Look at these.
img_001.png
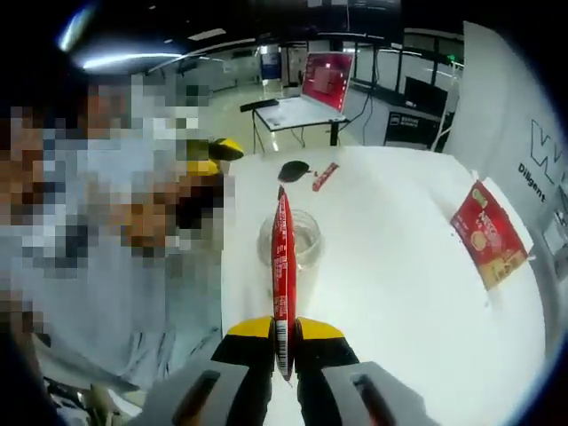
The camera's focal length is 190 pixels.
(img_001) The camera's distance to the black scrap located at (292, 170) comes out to 20.3 inches.
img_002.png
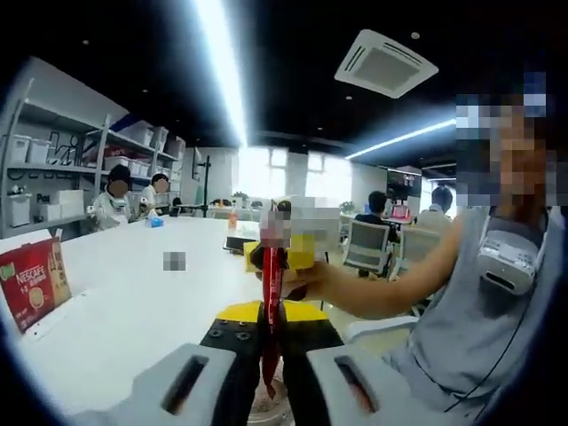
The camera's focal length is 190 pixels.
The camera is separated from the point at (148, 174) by 115.2 inches.
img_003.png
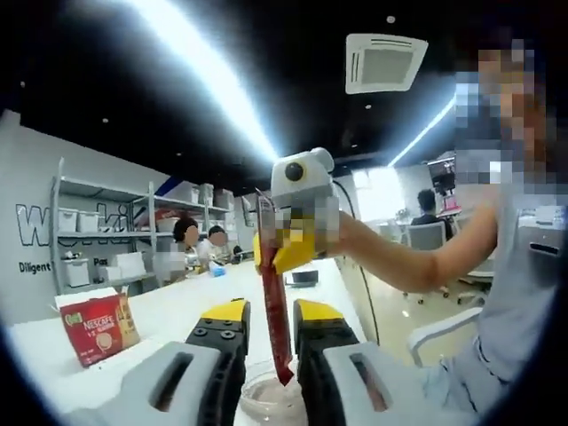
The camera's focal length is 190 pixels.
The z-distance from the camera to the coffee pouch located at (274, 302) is 4.6 inches.
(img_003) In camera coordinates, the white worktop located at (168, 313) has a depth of 24.8 inches.
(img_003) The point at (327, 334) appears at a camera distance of 2.7 inches.
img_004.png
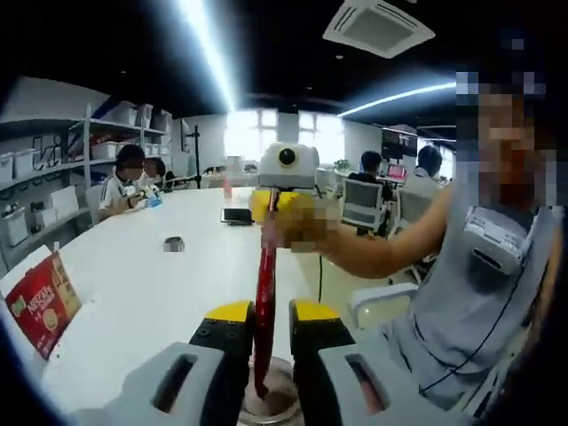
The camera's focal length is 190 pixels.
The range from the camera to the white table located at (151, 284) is 16.5 inches.
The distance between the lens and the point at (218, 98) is 155.0 inches.
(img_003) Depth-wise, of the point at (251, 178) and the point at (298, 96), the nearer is the point at (298, 96).
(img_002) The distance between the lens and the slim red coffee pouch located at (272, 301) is 4.3 inches.
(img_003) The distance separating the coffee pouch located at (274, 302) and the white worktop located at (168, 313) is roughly 30.9 inches.
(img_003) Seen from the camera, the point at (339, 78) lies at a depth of 69.0 inches.
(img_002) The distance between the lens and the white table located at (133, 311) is 11.8 inches.
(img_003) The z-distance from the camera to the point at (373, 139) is 138.7 inches.
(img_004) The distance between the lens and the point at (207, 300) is 15.7 inches.
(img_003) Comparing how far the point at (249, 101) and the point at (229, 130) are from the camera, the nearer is the point at (249, 101).
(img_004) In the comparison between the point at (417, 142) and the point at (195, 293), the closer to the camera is the point at (195, 293).
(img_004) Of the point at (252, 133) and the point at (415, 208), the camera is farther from the point at (252, 133).
